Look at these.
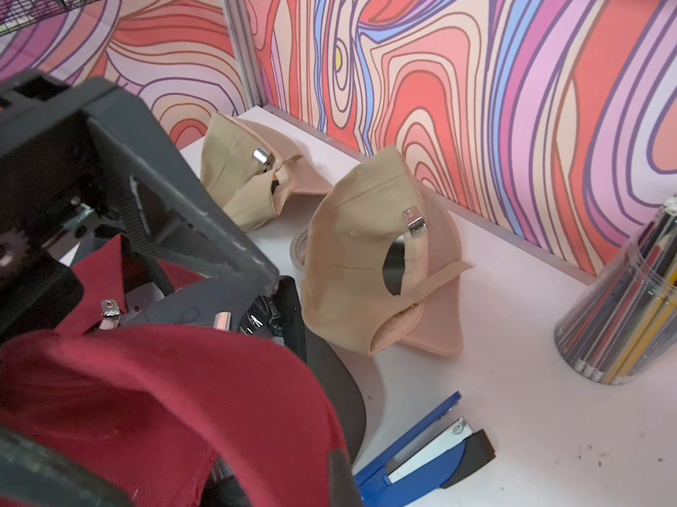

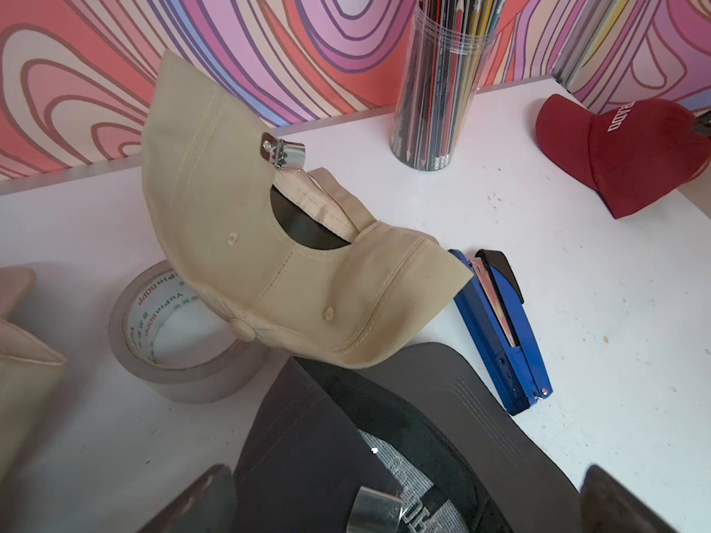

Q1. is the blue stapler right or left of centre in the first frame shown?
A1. right

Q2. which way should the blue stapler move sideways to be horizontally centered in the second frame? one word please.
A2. left

